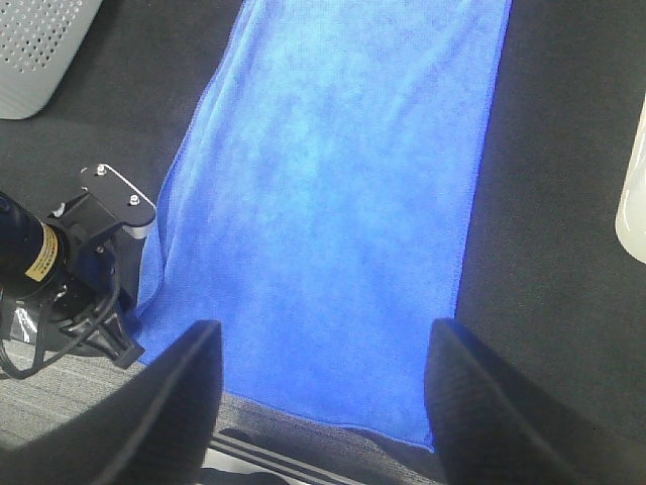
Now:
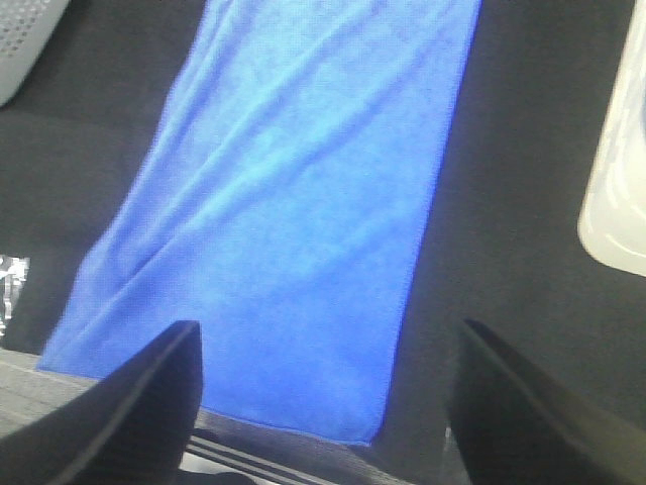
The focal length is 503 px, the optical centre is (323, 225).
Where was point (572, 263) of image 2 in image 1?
[613, 263]
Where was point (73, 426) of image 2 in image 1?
on the gripper
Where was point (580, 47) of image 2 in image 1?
[617, 41]
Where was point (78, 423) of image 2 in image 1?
on the gripper
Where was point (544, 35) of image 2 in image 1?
[578, 30]
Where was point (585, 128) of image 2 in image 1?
[624, 124]
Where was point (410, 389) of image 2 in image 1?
hidden
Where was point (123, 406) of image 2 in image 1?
on the gripper
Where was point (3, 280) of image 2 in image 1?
hidden
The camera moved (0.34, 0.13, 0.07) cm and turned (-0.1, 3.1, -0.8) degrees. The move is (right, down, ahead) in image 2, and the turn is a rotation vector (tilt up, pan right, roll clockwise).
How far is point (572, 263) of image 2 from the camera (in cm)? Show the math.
In image 1: (613, 263)
Lens distortion: small
Corrected for the turn = (613, 263) rotated by (0.1, -3.1, 0.8) degrees = (577, 265)
Shift in x = 577 - 572 = 5 px, too small to triangulate
Depth ~ 42.1 cm
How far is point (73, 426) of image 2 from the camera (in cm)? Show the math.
In image 1: it moves with the camera, so can't triangulate
Depth ~ 7.3 cm
